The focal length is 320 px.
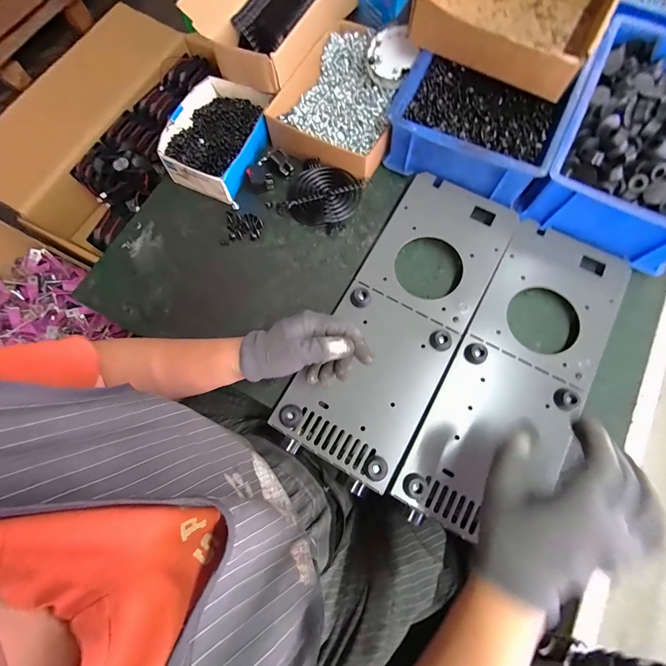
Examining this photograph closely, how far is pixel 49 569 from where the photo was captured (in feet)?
0.541

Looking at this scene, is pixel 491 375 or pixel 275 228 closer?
pixel 491 375

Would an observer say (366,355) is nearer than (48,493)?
No

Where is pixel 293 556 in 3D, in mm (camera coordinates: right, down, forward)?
(-35, 198, 288)

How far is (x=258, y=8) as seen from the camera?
460 mm

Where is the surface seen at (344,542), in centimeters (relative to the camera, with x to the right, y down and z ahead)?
(1.6, 28.7, 44.4)

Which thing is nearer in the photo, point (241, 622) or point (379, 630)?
point (241, 622)

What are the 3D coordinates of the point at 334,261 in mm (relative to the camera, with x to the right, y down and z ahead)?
(2, -97, 443)

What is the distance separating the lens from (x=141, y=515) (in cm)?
21.4

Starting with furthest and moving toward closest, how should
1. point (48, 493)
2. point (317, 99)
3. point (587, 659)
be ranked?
point (317, 99) > point (587, 659) > point (48, 493)

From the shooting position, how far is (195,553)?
23.3cm

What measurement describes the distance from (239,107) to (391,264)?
32.7 cm

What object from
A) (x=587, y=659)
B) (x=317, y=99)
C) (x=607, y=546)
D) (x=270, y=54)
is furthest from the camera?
(x=317, y=99)

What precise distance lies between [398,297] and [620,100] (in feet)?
1.172

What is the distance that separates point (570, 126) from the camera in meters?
0.387

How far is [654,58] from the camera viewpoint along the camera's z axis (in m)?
0.426

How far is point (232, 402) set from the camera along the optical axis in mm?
517

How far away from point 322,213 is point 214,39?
272mm

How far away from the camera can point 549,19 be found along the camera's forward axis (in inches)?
17.33

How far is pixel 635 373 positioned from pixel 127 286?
2.165 feet

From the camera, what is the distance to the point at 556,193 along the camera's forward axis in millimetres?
392

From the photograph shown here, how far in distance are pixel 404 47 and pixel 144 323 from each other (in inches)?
20.80

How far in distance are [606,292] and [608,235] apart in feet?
0.233
